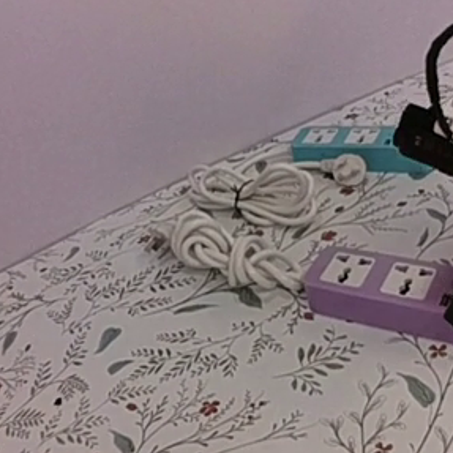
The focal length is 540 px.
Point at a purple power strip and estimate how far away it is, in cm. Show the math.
Position in the image: (382, 291)
Edge pixels: (401, 332), (416, 261)
Apparent size = √((416 - 401)² + (332 - 261)²) = 73 px
True size ≈ 5.4 cm
Depth = focal length × true size / apparent size = 540 × 5.4 / 73 = 39.9 cm
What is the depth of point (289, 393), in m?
0.365
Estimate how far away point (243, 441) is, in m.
0.339
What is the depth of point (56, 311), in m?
0.494
